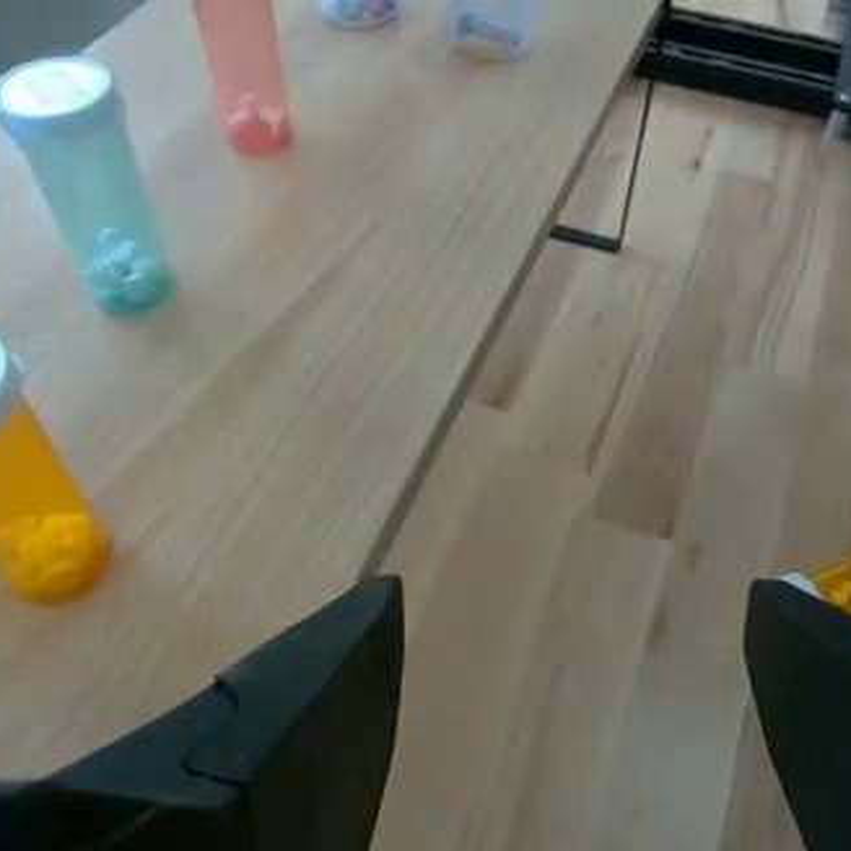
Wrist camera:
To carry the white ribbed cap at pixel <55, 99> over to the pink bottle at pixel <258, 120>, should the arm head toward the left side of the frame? no
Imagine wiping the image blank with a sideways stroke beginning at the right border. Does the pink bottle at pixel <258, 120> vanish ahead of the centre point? no
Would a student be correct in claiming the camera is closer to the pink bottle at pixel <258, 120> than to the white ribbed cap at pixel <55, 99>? no
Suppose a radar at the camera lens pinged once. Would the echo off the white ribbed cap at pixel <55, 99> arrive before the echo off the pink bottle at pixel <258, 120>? yes
